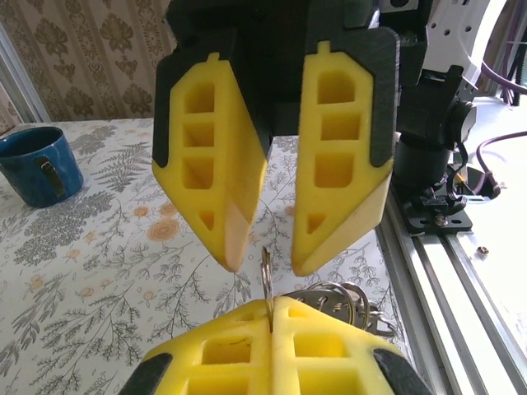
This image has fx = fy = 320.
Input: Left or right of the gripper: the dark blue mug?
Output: Left, judging by the image.
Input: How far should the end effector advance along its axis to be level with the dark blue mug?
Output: Approx. 31 centimeters.
